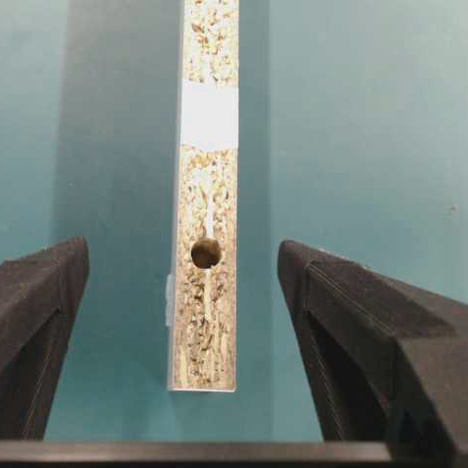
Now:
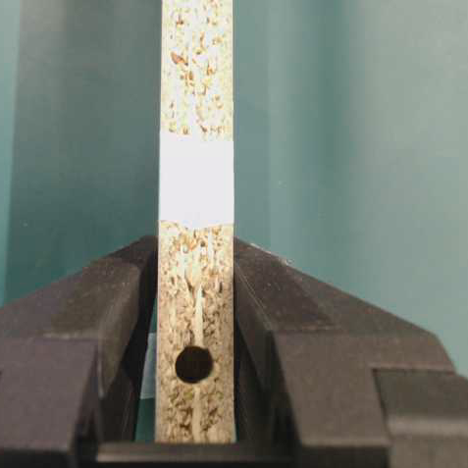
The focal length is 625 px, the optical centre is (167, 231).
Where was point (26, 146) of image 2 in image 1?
[73, 121]
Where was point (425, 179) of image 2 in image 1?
[404, 151]
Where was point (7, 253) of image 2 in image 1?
[55, 207]
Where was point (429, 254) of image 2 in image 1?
[409, 212]
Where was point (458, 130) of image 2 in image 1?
[430, 112]
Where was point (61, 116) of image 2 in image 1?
[101, 98]
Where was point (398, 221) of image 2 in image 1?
[382, 185]
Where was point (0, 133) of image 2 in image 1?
[51, 111]
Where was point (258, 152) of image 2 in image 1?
[264, 128]
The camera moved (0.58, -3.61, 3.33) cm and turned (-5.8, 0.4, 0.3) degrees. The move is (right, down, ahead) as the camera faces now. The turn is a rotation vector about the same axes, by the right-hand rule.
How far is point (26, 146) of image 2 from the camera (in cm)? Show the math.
Match in image 1: (73, 121)
Lens distortion: small
Without the rotation = (73, 121) rotated by (5.8, -0.4, -0.3) degrees = (66, 55)
Shift in y = 55 - 146 = -91 px
Pixels from centre = 55 - 231 = -176 px
Depth = (focal length · move down - pixels from centre · move ahead) / shift = (625 · (-3.61) - (-176) · 3.33) / (-91) = (-2256.25 - (-586.08)) / (-91) = -1670.17 / (-91) = 18.4 cm
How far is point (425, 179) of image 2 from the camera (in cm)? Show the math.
Match in image 1: (404, 151)
Lens distortion: small
Without the rotation = (404, 151) rotated by (5.8, -0.4, -0.3) degrees = (403, 85)
Shift in y = 85 - 179 = -94 px
Pixels from centre = 85 - 231 = -146 px
Depth = (focal length · move down - pixels from centre · move ahead) / shift = (625 · (-3.61) - (-146) · 3.33) / (-94) = (-2256.25 - (-486.18)) / (-94) = -1770.07 / (-94) = 18.8 cm
